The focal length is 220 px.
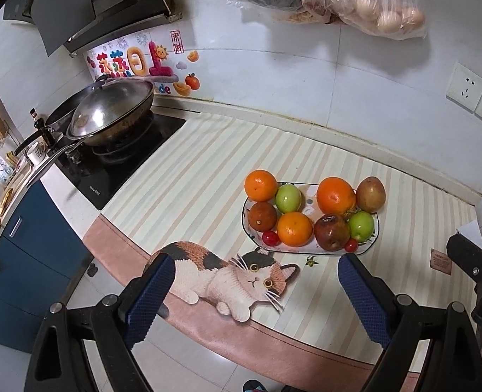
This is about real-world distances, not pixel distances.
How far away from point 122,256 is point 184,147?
33.9 centimetres

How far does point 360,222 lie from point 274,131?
363 millimetres

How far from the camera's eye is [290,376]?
0.252 m

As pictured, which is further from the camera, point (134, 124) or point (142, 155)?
point (142, 155)

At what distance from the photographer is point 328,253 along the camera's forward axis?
0.349 metres

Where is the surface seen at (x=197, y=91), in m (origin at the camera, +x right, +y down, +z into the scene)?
(-0.151, -0.346, 0.654)

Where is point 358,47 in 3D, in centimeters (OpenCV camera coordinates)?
(23.6, -30.7, 31.9)

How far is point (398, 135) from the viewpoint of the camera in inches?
16.32

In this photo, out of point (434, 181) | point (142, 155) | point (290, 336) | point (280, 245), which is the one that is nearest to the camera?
point (290, 336)

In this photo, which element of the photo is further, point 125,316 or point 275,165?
point 275,165

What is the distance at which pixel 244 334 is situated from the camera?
0.306 metres

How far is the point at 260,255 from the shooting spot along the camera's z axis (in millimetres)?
390

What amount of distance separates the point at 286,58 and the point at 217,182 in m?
0.341

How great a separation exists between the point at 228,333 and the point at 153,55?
2.716 ft

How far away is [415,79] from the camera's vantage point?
29.1 cm

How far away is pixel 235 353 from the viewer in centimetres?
28.7

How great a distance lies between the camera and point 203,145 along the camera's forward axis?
59.2cm
